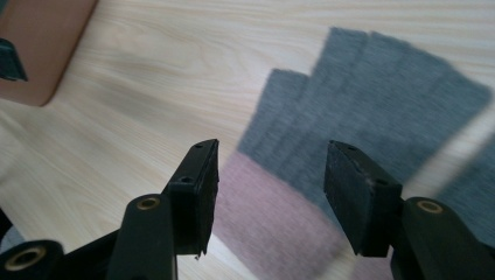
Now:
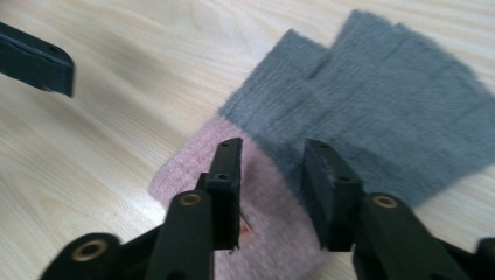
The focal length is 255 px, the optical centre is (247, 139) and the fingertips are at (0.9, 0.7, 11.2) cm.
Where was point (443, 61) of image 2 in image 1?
[416, 57]
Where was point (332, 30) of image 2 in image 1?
[316, 48]
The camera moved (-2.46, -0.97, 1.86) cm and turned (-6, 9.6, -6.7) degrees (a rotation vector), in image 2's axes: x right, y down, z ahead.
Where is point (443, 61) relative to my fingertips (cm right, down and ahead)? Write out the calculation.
In image 1: (416, 57)
Lens distortion: small
Without the rotation = (416, 57) rotated by (6, -9.6, 6.7) degrees = (374, 53)
Disparity in x = 374 − 443 = -69 px
Pixels from centre = 374 − 247 = 127 px
Depth = (focal length × move right − pixels from centre × move ahead) / disparity = (255 × (-2.46) − 127 × 1.86) / (-69) = (-627.3 − 236.22) / (-69) = -863.52 / (-69) = 12.5 cm
Right of the camera = (x − centre x) × depth / focal length = (443 − 247) × 12.5 / 255 = 9.6 cm
Down from the camera = (y − centre y) × depth / focal length = (61 − 139) × 12.5 / 255 = -3.8 cm
Offset = (right, down, depth) − fingertips = (9.6, -3.8, 12.5) − (0.9, 0.7, 11.2) = (8.7, -4.5, 1.3) cm
Between the fingers? no
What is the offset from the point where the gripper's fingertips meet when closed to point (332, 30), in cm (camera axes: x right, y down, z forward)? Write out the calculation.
In image 1: (316, 48)
Lens distortion: small
Without the rotation = (316, 48) rotated by (6, -9.6, 6.7) degrees = (285, 27)
Disparity in x = 285 − 332 = -47 px
Pixels from centre = 285 − 247 = 38 px
Depth = (focal length × move right − pixels from centre × move ahead) / disparity = (255 × (-2.46) − 38 × 1.86) / (-47) = (-627.3 − 70.68) / (-47) = -697.98 / (-47) = 14.9 cm
Right of the camera = (x − centre x) × depth / focal length = (332 − 247) × 14.9 / 255 = 5.0 cm
Down from the camera = (y − centre y) × depth / focal length = (30 − 139) × 14.9 / 255 = -6.4 cm
Offset = (right, down, depth) − fingertips = (5.0, -6.4, 14.9) − (0.9, 0.7, 11.2) = (4.1, -7.1, 3.7) cm
Between the fingers? no
